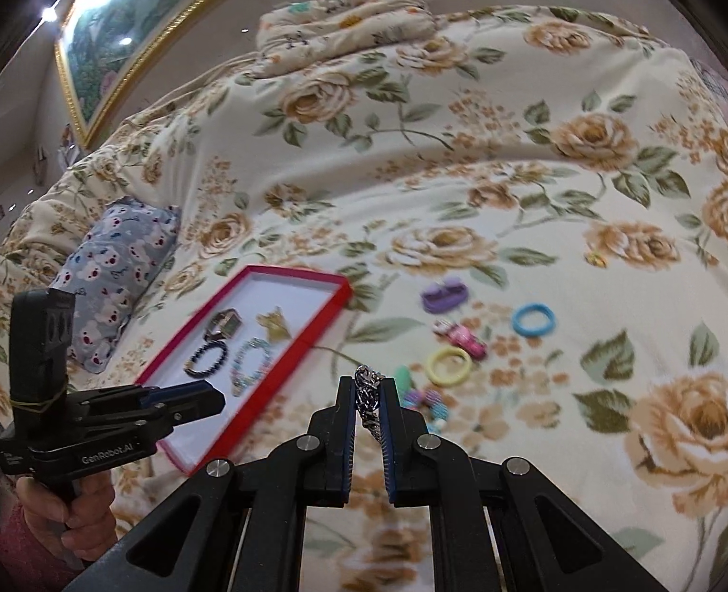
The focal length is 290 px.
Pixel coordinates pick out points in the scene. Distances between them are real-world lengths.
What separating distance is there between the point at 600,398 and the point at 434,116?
54.0 centimetres

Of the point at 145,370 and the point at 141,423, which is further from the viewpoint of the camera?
the point at 145,370

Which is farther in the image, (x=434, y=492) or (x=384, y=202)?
(x=384, y=202)

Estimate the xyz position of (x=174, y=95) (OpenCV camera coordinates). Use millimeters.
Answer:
(-709, -766, 736)

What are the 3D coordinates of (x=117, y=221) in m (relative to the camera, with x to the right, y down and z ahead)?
(-0.721, -0.228, 0.617)

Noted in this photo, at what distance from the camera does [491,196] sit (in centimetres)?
42.9

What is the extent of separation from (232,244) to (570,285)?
0.671 meters

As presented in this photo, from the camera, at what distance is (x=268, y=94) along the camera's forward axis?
1.752ft

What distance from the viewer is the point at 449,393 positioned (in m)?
0.220

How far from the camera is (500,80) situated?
1.351 feet

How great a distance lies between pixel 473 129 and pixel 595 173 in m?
0.250

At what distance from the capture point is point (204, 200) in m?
0.677

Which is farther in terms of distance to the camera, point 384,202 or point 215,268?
point 215,268

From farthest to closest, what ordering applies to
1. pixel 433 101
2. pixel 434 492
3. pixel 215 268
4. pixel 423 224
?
pixel 215 268 > pixel 433 101 > pixel 423 224 > pixel 434 492

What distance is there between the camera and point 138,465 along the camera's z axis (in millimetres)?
234

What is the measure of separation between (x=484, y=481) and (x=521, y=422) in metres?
0.145

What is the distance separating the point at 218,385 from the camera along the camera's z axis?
30.7 cm

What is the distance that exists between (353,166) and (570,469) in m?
0.598

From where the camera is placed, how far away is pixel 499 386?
0.206 m

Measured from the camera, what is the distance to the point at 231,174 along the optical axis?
629 millimetres

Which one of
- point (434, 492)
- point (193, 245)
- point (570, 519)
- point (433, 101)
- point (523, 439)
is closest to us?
point (570, 519)

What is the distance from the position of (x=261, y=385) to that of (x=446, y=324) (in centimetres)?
18.7

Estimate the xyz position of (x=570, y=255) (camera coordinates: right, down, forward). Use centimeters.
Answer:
(24.3, -5.0, 28.2)
